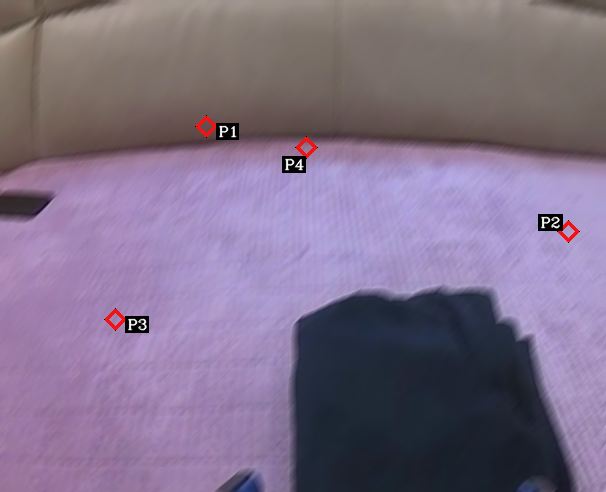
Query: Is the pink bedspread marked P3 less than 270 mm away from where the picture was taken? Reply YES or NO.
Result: NO
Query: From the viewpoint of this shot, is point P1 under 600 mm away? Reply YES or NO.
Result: NO
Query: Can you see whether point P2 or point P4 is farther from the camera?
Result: Point P4
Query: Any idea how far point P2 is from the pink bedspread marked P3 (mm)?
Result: About 699 mm
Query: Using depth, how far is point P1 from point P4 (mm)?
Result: About 210 mm
